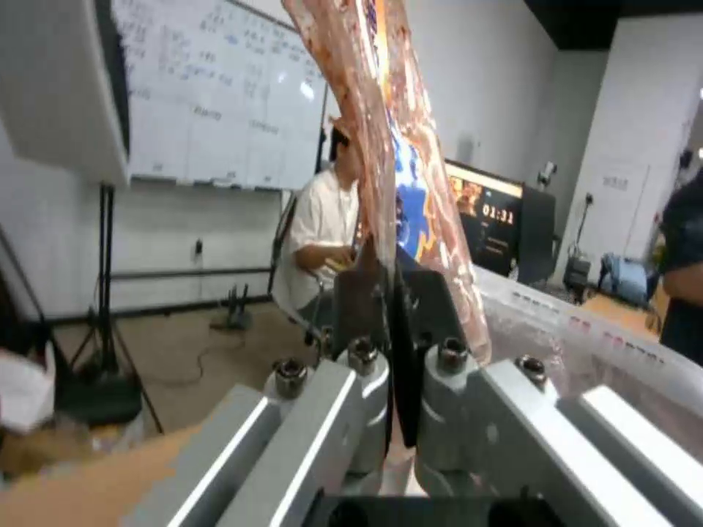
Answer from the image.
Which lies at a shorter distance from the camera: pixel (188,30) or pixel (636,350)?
Pixel (636,350)
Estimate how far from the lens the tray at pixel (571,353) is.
0.39 metres
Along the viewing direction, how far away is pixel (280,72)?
2.97 metres
